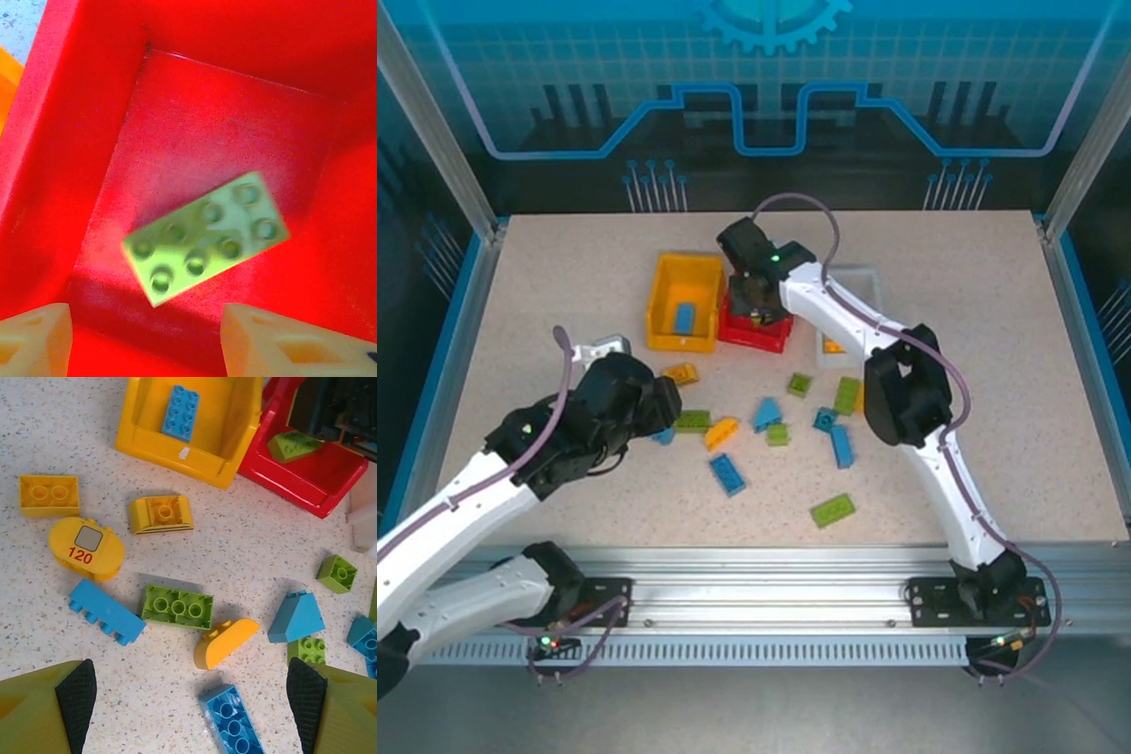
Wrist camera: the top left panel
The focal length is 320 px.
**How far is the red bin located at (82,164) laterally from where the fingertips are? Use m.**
0.024 metres left

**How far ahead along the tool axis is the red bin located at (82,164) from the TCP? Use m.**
Roughly 0.050 metres

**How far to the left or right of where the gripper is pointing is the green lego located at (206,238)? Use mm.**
25 millimetres right

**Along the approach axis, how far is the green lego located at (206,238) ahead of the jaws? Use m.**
Roughly 0.043 metres

